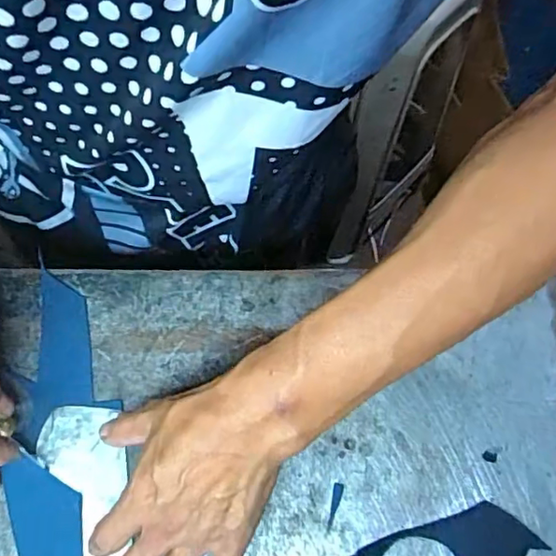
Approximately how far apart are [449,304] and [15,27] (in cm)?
22.3

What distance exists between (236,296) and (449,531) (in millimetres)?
215

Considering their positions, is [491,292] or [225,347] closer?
[491,292]

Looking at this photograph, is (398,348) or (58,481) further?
(58,481)

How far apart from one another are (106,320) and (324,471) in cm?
18.6

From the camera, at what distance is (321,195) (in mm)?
530

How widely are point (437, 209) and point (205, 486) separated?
0.600ft

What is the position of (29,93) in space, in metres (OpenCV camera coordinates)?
(-0.131, -0.097, 0.305)

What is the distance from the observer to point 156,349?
1.326ft

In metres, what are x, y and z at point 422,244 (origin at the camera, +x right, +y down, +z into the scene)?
(0.065, -0.015, 0.271)

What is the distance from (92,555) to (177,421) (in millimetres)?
125

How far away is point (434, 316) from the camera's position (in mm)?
271

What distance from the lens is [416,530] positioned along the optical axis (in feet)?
1.248

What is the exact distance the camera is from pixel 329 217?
0.530 metres

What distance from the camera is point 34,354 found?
392 millimetres

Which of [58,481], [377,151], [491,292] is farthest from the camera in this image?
[377,151]

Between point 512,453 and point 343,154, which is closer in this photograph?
point 512,453

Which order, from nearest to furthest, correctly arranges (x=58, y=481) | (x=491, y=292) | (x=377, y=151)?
(x=491, y=292) → (x=58, y=481) → (x=377, y=151)

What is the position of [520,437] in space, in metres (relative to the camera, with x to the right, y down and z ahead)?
(0.167, 0.111, 0.403)

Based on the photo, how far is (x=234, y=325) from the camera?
415 mm

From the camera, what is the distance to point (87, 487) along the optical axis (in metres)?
0.368

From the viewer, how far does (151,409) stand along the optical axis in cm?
33.1

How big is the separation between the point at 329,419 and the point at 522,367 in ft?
0.645
